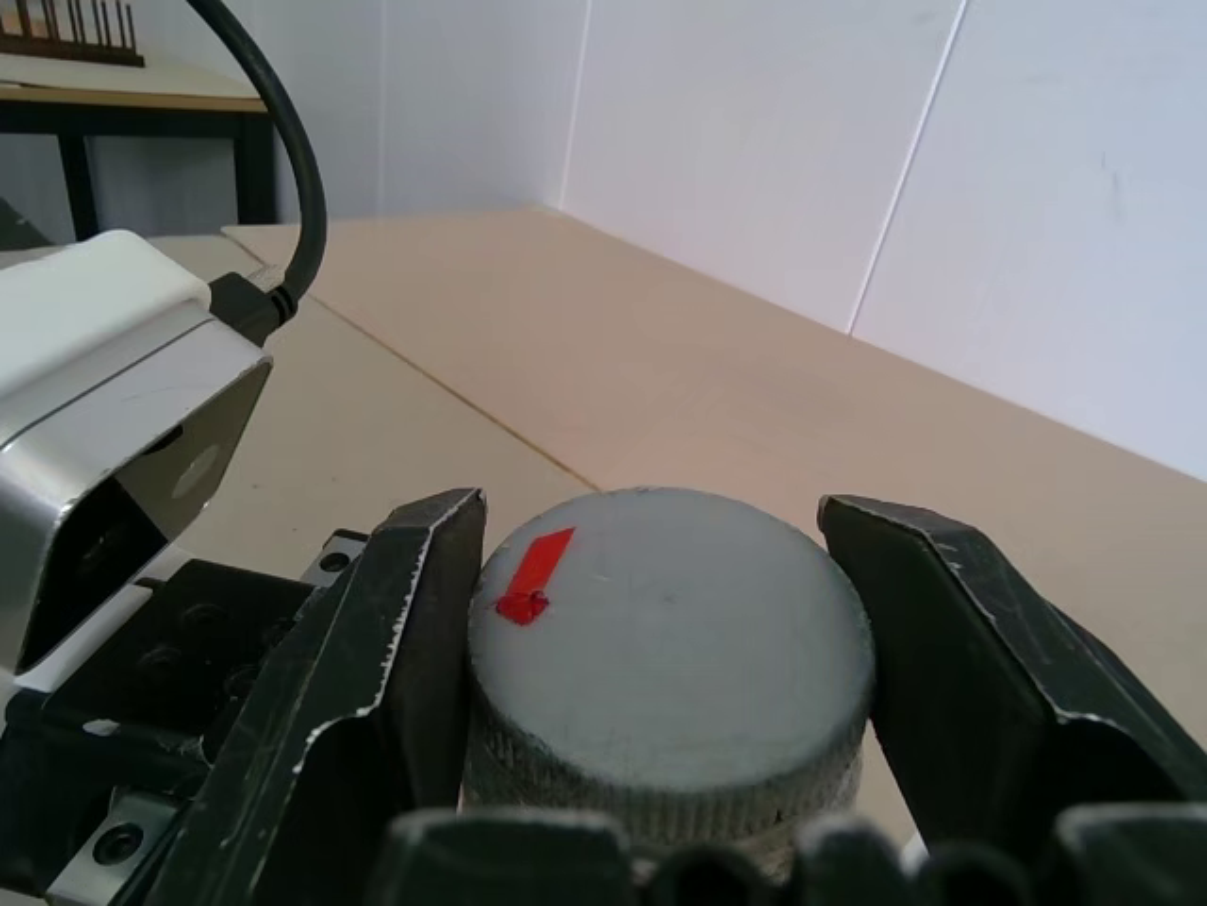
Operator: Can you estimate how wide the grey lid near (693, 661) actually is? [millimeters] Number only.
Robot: 44
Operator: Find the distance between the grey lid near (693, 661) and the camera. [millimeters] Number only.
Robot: 78
